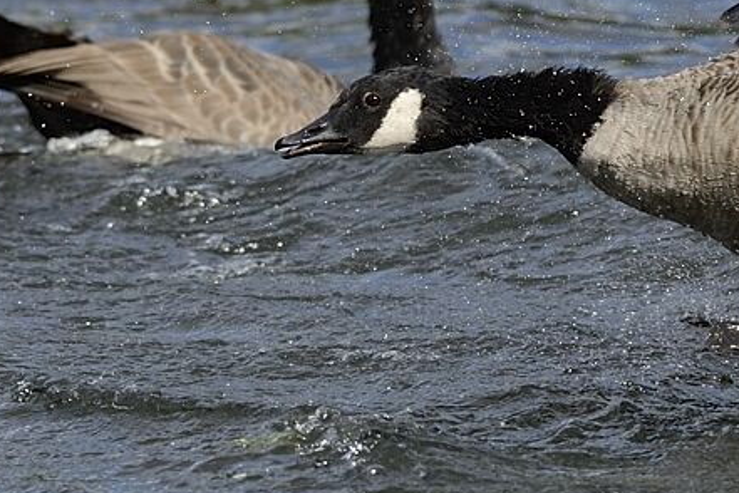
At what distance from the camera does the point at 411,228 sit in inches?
644

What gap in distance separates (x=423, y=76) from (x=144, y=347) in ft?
5.51

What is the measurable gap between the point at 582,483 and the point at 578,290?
133 inches

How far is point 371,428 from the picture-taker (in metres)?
12.2

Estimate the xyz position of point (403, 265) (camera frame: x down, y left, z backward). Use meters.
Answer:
(0.07, -0.12, -15.69)

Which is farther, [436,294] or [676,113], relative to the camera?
[436,294]

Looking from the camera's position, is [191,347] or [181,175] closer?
[191,347]

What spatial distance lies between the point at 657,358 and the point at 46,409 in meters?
1.93

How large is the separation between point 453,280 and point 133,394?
7.57ft

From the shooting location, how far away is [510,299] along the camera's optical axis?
14778 millimetres

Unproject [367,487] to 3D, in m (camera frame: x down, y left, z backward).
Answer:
(0.61, 0.00, -11.58)

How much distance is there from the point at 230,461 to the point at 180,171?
243 inches

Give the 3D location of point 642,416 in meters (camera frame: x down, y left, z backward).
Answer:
(0.48, -0.77, -12.75)

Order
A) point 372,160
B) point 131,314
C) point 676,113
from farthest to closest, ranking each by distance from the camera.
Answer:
point 372,160 > point 131,314 > point 676,113

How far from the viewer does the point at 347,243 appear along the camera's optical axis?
53.4 feet

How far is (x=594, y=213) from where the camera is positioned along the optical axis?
53.4ft

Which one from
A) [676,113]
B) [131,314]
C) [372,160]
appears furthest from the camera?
[372,160]

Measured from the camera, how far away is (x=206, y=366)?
13.7 meters

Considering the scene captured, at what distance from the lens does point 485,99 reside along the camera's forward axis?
42.0 feet

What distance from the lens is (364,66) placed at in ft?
69.4

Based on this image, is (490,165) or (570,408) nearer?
(570,408)

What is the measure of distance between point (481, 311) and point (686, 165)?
7.73 ft

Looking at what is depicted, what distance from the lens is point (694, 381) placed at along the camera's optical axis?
527 inches
